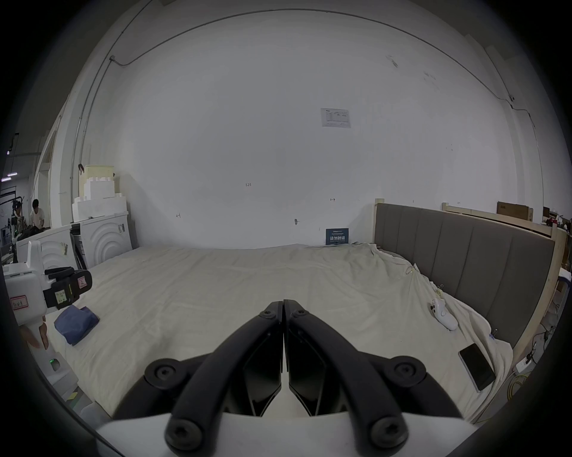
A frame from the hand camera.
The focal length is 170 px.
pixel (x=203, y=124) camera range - 1086 millimetres
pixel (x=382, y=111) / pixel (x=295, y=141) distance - 800 millimetres
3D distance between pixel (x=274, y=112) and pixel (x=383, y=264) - 1225 millimetres
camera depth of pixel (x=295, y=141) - 1107 millimetres
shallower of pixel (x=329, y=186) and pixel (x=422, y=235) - pixel (x=422, y=235)
